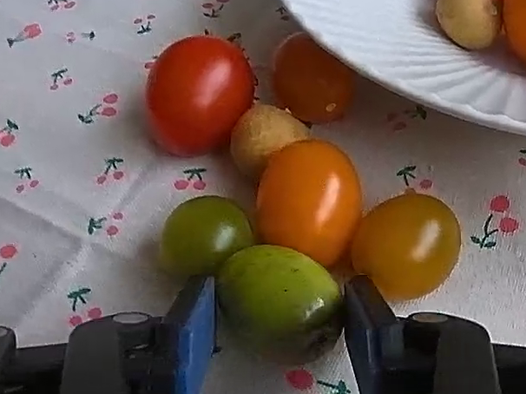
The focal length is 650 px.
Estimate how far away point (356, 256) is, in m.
0.17
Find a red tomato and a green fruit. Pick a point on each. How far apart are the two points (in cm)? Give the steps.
Red tomato: at (199, 94), depth ≈ 20.9 cm
Green fruit: at (279, 299), depth ≈ 13.5 cm
Gap in the image plane ≈ 5.6 cm
Depth gap = 20.9 − 13.5 = 7.4 cm
Straight-line distance = √(gap in the image plane² + depth gap²) = √(5.6² + 7.4²) = 9.3 cm
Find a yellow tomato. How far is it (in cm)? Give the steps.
Pixel: (405, 246)
Opposite edges: (368, 211), (447, 278)
Size in the image = √((447 − 368)² + (278 − 211)²) = 104 px
True size ≈ 2.9 cm
Depth = focal length × true size ÷ size in the image = 650 × 2.9 ÷ 104 = 18.1 cm
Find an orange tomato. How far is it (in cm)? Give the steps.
Pixel: (308, 201)
Opposite edges: (260, 179), (360, 217)
Size in the image = √((360 − 260)² + (217 − 179)²) = 107 px
True size ≈ 3.1 cm
Depth = focal length × true size ÷ size in the image = 650 × 3.1 ÷ 107 = 18.8 cm
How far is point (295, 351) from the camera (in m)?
0.14
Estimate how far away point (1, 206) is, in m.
0.22
